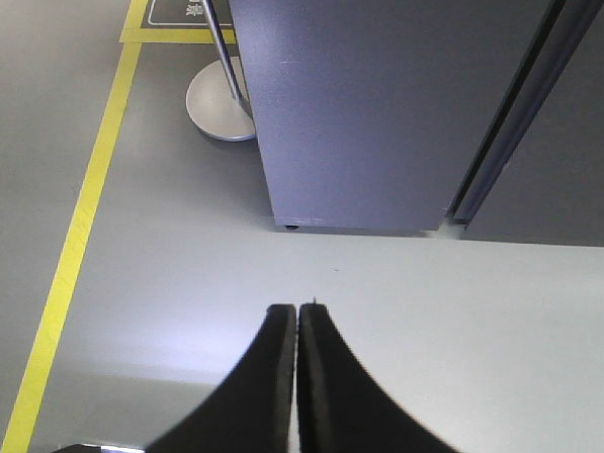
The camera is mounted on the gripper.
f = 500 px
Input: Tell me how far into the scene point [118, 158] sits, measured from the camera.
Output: 130.1 cm
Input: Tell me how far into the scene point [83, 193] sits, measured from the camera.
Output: 126.5 cm
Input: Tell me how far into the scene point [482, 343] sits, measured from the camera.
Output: 104.0 cm
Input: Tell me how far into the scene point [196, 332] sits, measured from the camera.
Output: 108.9 cm
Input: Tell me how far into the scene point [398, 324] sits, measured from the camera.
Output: 106.6 cm
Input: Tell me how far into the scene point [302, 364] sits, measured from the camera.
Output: 9.9 cm
